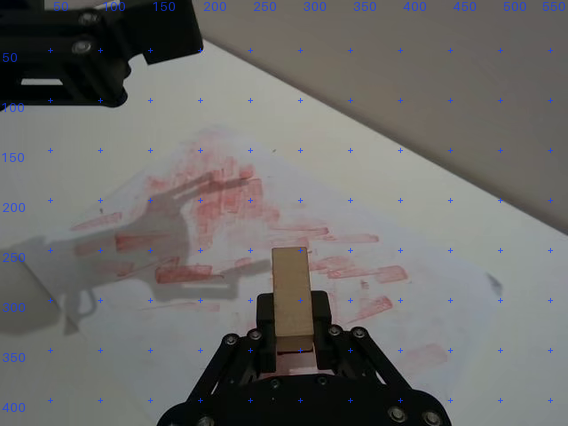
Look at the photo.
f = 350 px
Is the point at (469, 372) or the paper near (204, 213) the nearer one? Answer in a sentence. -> Of the point at (469, 372) and the paper near (204, 213), the one in front from the camera's view is the point at (469, 372).
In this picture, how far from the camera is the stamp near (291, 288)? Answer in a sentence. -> The stamp near (291, 288) has a depth from the camera of 165 mm.
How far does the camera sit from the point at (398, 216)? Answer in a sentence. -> In this image, the depth of the point at (398, 216) is roughly 262 mm.
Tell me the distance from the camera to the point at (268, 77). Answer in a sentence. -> From the look of it, the point at (268, 77) is 372 mm from the camera.
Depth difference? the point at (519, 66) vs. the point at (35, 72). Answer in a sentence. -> Along the optical axis, the point at (519, 66) is offset behind the point at (35, 72) by 109 mm.
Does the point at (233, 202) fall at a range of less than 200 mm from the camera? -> no
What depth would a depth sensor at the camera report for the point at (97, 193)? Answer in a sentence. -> Seen from the camera, the point at (97, 193) lies at a depth of 311 mm.
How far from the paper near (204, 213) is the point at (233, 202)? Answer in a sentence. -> distance from the point at (233, 202) to the paper near (204, 213) is roughly 25 mm
